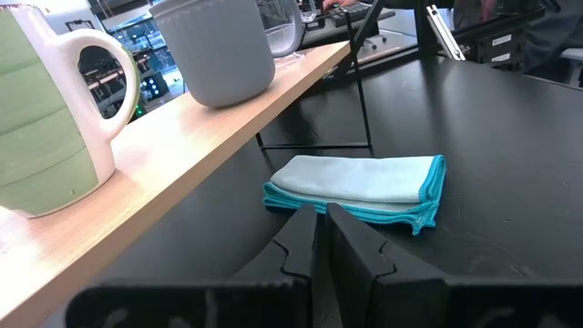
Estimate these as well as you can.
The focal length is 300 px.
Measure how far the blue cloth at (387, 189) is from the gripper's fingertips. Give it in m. About 0.208 meters.
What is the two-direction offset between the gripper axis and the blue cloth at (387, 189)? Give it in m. 0.084 meters to the right / 0.069 meters down.
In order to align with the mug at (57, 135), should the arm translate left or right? Left.
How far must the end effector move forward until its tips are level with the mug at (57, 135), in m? About 0.061 meters.
